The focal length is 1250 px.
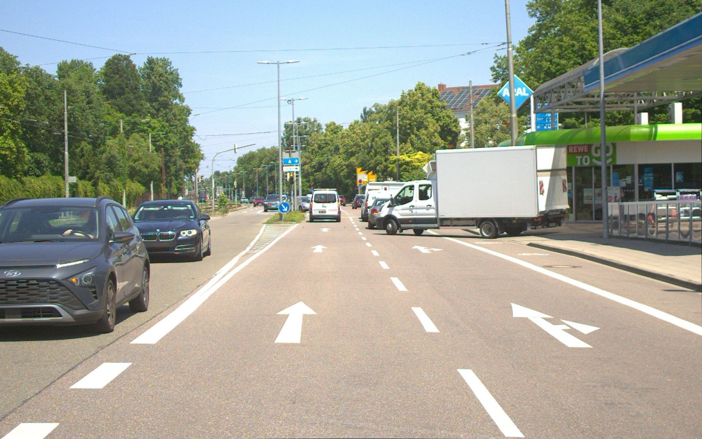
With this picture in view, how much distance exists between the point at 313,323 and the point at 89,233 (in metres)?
2.81

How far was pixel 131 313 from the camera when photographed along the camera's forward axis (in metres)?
16.0

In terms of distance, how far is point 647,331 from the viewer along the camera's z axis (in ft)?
47.2

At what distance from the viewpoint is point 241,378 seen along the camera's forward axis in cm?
1034

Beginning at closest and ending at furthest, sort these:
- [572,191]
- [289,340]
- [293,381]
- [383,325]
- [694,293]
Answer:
[293,381]
[289,340]
[383,325]
[694,293]
[572,191]

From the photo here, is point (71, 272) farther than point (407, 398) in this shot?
Yes

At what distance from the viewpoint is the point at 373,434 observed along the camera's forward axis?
7884 millimetres

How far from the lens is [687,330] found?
14541 mm

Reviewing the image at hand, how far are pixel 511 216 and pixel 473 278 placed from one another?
940 inches

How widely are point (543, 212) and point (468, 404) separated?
120 feet

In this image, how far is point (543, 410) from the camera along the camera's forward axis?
351 inches

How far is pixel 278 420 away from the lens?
27.6 ft

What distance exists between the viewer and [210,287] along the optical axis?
2016cm

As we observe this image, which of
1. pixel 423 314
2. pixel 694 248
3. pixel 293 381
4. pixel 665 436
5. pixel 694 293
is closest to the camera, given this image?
pixel 665 436

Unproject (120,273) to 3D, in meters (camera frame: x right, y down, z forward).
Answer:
(-2.46, 0.62, 13.51)

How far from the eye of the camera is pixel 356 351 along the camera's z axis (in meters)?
12.0

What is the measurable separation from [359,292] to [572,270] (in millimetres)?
7077

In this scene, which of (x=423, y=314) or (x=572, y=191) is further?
(x=572, y=191)

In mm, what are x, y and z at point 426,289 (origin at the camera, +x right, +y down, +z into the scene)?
(1226, 1161, 19778)

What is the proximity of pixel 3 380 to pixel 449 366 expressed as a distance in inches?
148

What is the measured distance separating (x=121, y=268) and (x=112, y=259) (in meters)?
0.22

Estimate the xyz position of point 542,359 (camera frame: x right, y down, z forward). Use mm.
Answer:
(1805, 1336, 11656)

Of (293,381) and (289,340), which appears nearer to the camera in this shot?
(293,381)
